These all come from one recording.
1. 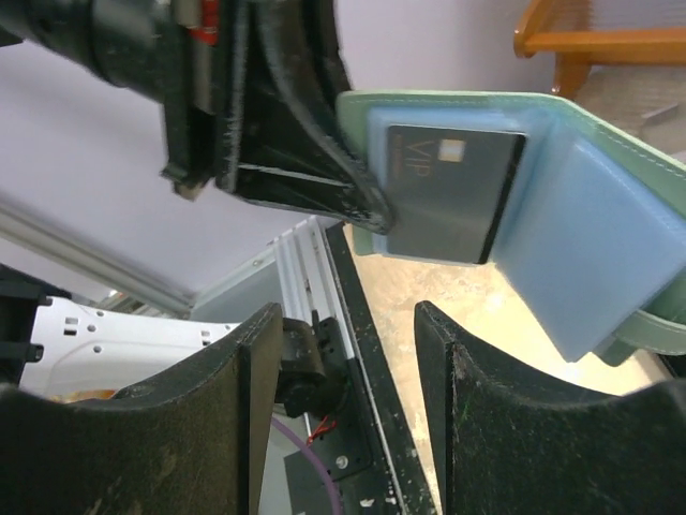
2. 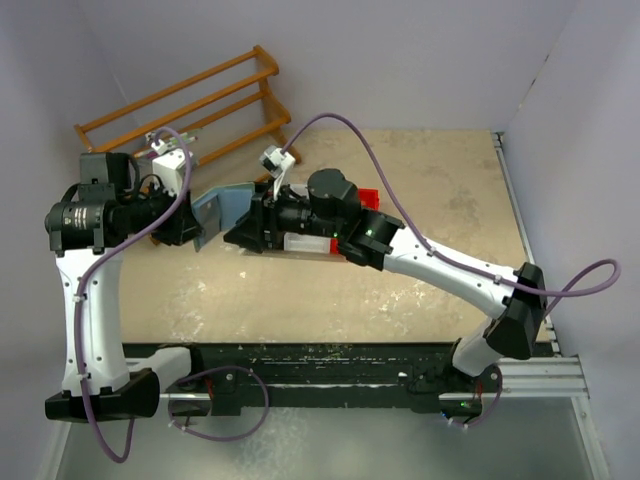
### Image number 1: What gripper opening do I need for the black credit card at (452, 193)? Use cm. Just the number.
5.2

